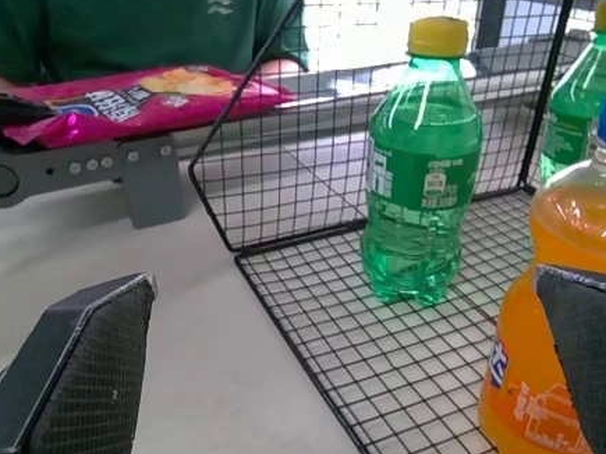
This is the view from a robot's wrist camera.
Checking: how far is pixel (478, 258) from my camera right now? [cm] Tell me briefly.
41.0 cm from the camera.
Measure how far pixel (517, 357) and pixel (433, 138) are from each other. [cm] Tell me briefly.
About 13.8 cm, straight-line.
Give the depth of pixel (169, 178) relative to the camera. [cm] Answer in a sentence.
It's about 43.9 cm away.
